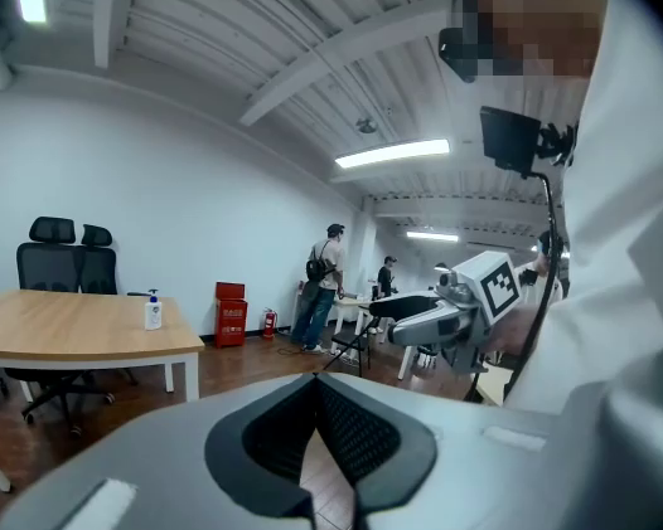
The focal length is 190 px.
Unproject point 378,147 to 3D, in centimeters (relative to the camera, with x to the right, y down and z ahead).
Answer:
(40.4, -100.2, 149.9)

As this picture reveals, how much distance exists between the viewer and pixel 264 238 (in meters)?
2.11

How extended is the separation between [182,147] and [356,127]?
5.671 feet

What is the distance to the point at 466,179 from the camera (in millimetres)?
2389

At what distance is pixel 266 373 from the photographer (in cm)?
142.8

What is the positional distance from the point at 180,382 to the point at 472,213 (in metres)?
4.30

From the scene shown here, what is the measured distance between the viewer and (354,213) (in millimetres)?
3581

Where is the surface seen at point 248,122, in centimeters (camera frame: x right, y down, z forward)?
(-80.0, -145.2, 160.8)

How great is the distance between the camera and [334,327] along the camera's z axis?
315.4 cm

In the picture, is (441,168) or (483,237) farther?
(483,237)

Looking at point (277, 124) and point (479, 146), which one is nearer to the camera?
point (479, 146)

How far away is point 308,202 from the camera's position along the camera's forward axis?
2587 mm

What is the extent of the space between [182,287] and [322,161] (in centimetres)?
239.5

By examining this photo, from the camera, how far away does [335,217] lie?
3116 millimetres

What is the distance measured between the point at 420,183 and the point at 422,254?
266.4cm

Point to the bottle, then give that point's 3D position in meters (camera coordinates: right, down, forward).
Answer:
[153, 310], at (-0.605, 0.141, 0.486)

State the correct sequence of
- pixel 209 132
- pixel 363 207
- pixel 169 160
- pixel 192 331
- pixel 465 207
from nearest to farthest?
pixel 192 331 < pixel 169 160 < pixel 209 132 < pixel 465 207 < pixel 363 207

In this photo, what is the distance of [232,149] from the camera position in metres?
1.64
